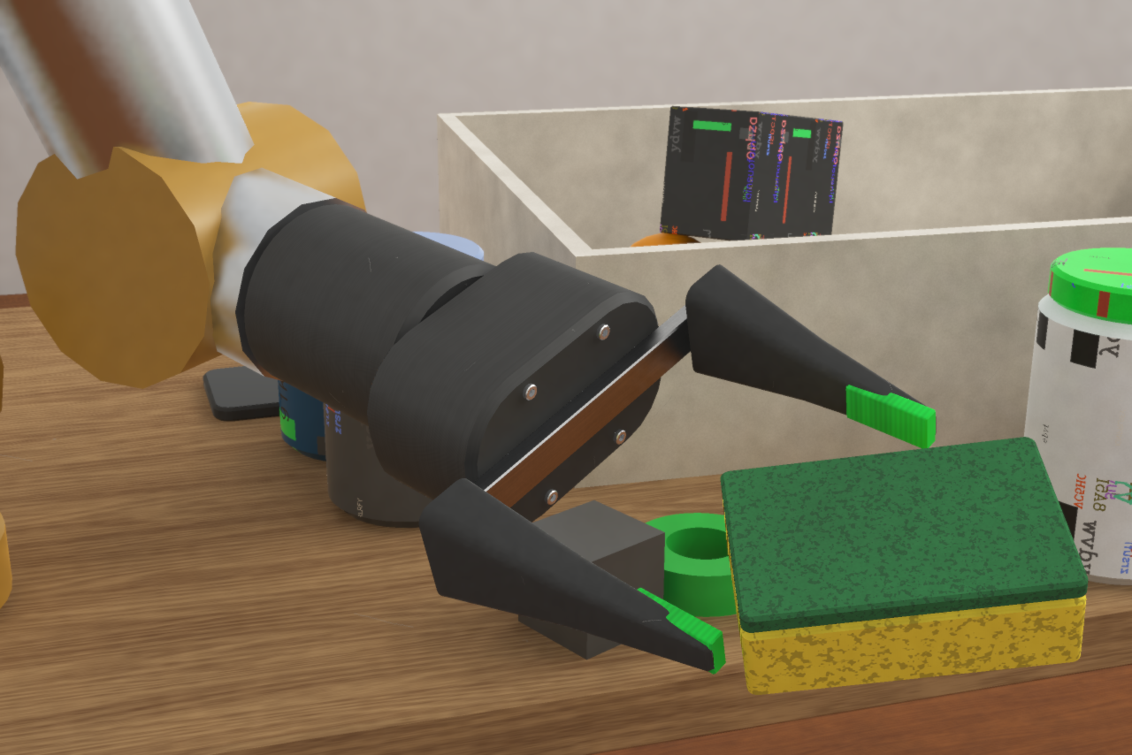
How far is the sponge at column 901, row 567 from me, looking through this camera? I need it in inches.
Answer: 15 in
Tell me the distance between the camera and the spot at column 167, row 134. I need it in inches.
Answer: 21 in
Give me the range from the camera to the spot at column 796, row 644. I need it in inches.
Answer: 15 in
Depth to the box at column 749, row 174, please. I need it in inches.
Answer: 36 in
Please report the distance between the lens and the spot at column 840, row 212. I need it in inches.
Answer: 47 in
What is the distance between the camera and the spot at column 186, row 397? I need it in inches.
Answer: 35 in
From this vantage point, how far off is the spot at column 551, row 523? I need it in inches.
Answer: 25 in
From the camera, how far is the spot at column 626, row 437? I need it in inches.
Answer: 20 in
